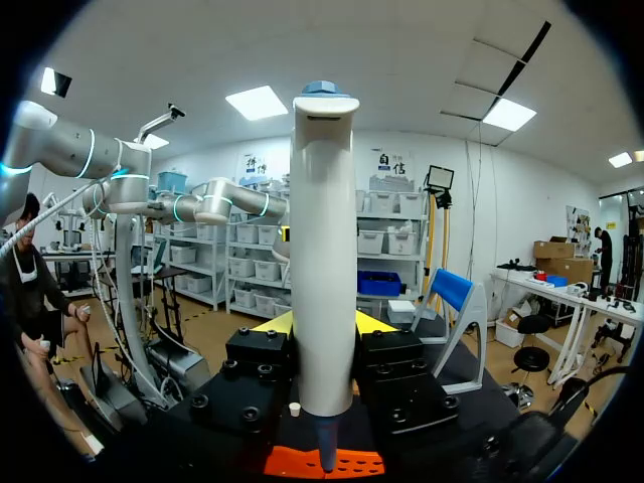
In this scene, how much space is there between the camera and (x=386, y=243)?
2.158 m

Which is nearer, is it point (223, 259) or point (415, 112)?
point (415, 112)

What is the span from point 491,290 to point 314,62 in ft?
11.432

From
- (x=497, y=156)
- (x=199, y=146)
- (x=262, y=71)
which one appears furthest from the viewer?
(x=199, y=146)

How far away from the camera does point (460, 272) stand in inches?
94.03

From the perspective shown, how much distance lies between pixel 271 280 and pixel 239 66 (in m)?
2.347

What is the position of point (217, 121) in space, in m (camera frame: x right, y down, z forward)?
(-1.565, -1.643, 2.448)

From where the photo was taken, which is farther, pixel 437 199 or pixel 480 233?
pixel 480 233

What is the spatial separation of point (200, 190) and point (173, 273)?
66.90 inches

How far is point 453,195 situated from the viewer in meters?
2.452

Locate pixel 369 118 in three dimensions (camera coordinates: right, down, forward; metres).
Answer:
(0.554, -1.500, 2.389)

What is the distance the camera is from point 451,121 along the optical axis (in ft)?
6.788

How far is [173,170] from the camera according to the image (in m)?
3.502

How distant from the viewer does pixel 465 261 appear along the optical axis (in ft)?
7.801

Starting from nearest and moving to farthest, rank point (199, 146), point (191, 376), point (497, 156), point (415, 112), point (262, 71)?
point (191, 376) → point (262, 71) → point (415, 112) → point (497, 156) → point (199, 146)

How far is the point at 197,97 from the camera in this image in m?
1.777

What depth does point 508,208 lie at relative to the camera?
2.260 metres

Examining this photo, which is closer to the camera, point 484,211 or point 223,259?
point 484,211

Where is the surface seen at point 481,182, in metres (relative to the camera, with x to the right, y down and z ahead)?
(2.211, -0.752, 2.374)

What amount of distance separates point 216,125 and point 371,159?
2.329 metres

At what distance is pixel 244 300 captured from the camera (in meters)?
2.496

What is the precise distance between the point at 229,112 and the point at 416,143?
256.5 centimetres

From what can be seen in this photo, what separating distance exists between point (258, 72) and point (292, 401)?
93.12 inches
